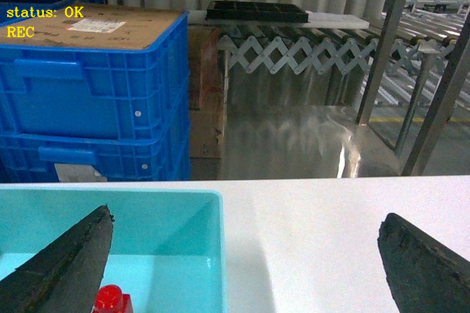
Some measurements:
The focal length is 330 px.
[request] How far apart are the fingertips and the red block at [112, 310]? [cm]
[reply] 25.0 centimeters
